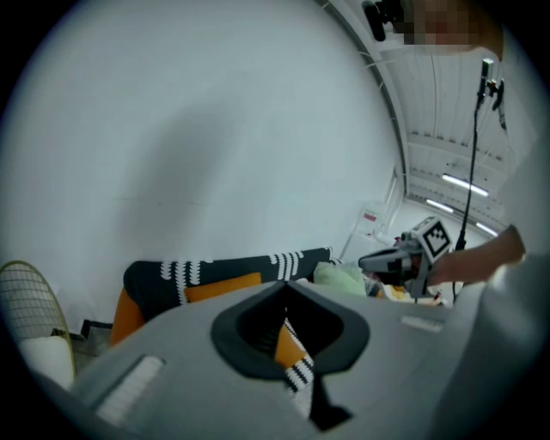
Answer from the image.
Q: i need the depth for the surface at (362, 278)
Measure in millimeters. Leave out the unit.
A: 958
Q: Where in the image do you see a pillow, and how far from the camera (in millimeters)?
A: (222, 285), 548 millimetres
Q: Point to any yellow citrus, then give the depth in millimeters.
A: no yellow citrus in this image
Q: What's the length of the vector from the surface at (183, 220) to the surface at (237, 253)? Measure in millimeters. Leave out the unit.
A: 326
